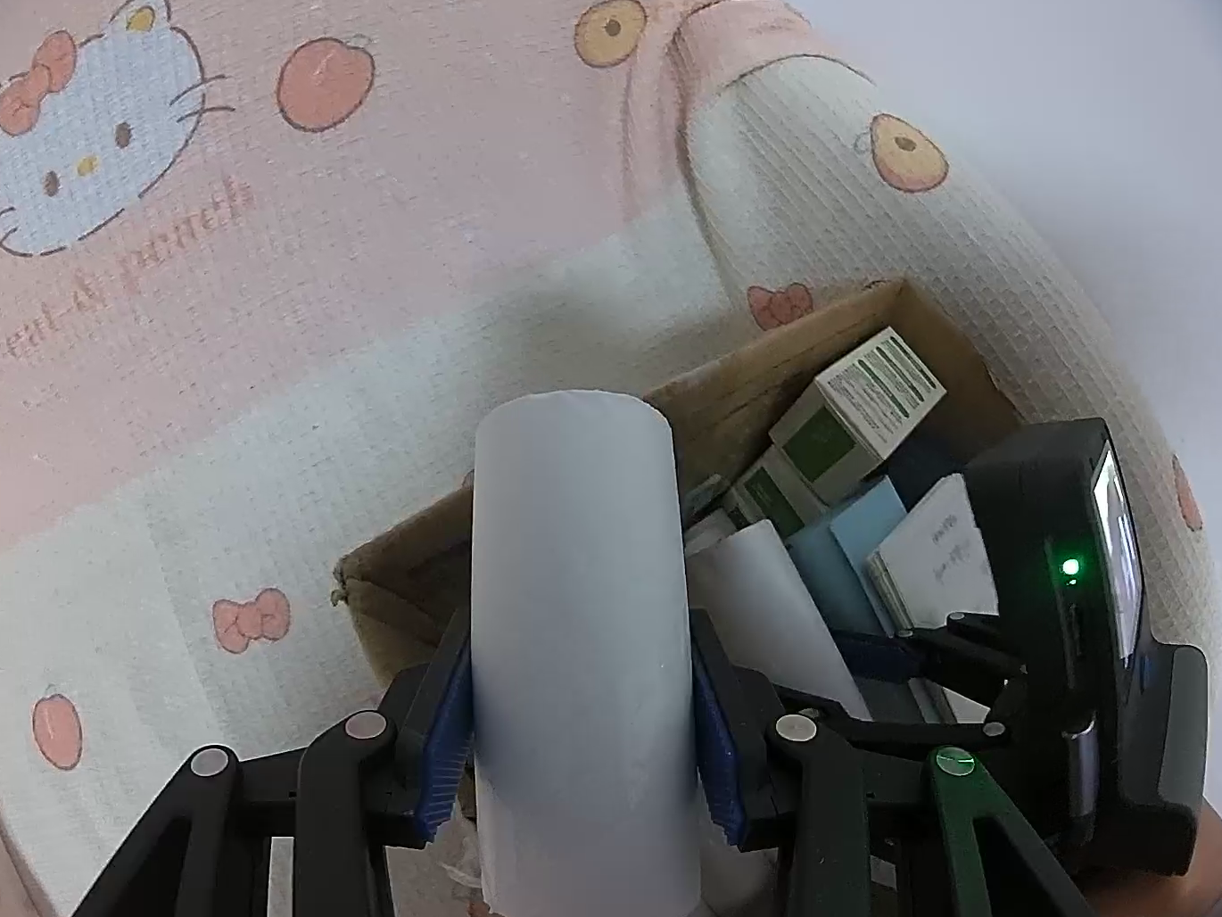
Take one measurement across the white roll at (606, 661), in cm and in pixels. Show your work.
Actual size: about 4.1 cm
Endpoints: (473, 666), (688, 658)
Size in pixels = sqrt((688 - 473)^2 + (666 - 658)^2) = 215 px
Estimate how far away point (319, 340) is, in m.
0.370
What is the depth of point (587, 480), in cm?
10.2
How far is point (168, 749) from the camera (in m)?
0.245
